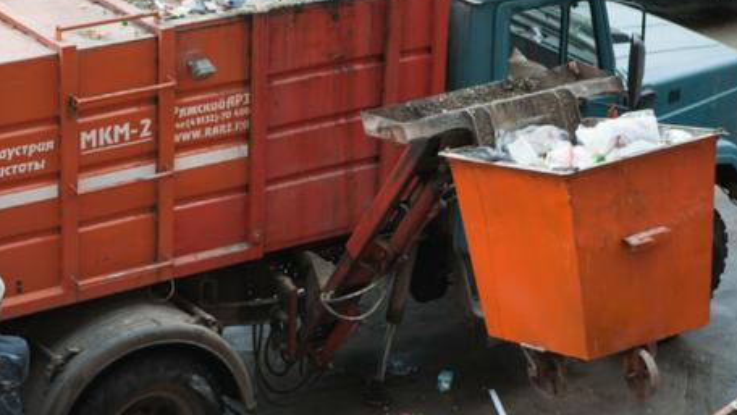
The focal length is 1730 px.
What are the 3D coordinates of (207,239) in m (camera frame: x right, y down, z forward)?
(-0.77, 0.15, 8.25)

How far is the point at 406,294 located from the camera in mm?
9041

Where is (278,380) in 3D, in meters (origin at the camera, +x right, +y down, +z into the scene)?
(-0.49, 0.95, 9.44)

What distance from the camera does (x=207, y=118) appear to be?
7.99 metres

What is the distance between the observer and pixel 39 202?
7607mm

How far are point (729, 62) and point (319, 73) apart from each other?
3239 millimetres

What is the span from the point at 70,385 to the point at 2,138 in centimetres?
117

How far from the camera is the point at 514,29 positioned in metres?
9.09

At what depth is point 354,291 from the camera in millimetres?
8681

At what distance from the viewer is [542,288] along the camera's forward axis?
7576 mm

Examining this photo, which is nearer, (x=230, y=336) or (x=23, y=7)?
(x=23, y=7)

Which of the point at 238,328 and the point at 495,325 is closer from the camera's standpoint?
the point at 495,325

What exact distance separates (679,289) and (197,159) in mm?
2276

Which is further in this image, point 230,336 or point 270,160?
point 230,336

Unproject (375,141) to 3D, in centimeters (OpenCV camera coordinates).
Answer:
(4, -33, 864)

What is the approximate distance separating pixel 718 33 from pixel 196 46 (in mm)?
8299

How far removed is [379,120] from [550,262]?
103 cm

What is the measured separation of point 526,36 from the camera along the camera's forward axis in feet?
30.0

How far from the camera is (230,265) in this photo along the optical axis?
853 centimetres

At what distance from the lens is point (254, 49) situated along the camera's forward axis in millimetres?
7974

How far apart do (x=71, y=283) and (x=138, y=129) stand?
76 cm
